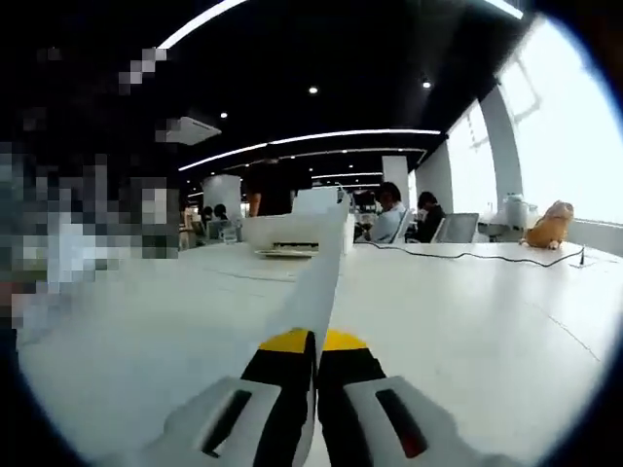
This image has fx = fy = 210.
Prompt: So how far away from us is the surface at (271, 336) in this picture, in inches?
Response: Depth: 9.1 inches.

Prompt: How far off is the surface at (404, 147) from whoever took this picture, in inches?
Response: It's about 181.7 inches away.

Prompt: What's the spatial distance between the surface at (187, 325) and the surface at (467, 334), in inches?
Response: I get 14.9 inches.

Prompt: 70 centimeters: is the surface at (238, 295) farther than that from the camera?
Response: no

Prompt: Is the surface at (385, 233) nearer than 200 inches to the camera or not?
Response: yes

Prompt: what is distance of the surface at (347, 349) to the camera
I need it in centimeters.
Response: I'd say 8.8 centimeters.

